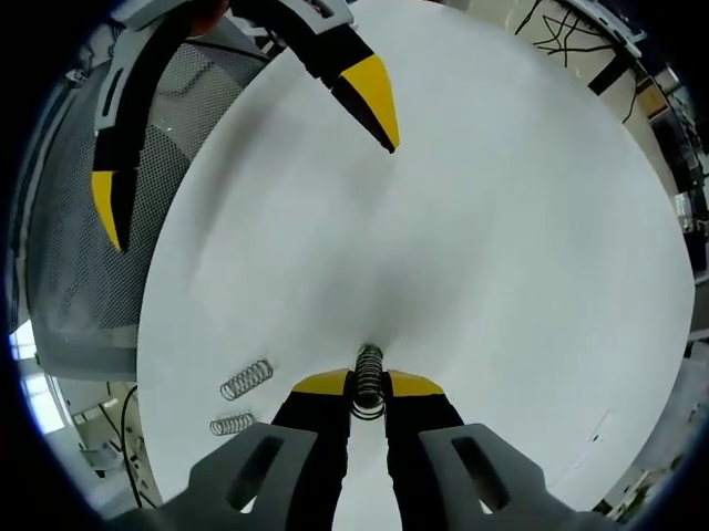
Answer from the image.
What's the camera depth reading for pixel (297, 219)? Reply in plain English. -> Its depth is about 0.155 m.
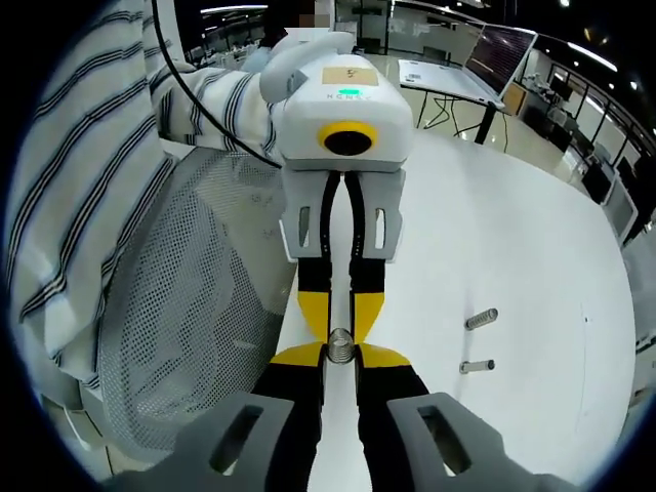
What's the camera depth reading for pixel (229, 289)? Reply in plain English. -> Its depth is about 0.237 m.
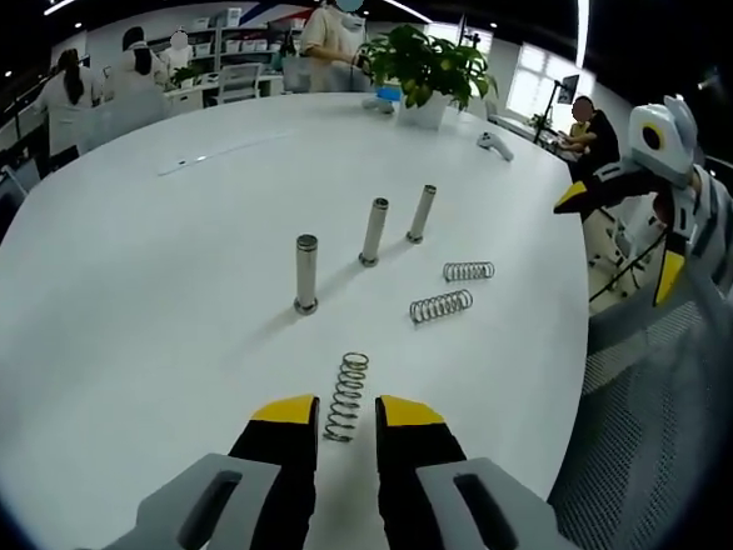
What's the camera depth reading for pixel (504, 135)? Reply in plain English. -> Its depth is about 1.141 m.
